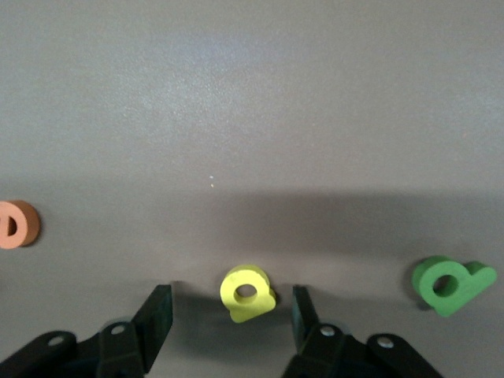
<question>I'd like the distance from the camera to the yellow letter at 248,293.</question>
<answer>16 centimetres</answer>
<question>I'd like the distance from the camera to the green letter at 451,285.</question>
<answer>14 centimetres</answer>
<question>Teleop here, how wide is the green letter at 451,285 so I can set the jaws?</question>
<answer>3 centimetres</answer>
